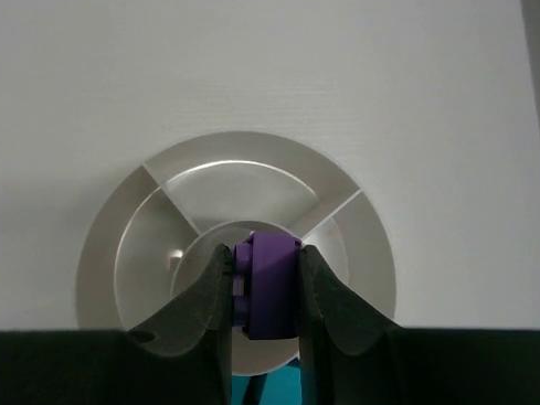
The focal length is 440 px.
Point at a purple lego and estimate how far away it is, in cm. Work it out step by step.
Position in the image: (265, 290)
Edges: (264, 339), (268, 232)
Span in the image = sqrt((268 - 264)^2 + (339 - 232)^2) = 107 px
Real span: about 3.1 cm
Depth = focal length * real span / span in the image = 440 * 3.1 / 107 = 12.7 cm
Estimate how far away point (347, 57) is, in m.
0.317
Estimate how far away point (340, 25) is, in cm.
31.9
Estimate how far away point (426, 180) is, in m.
0.316
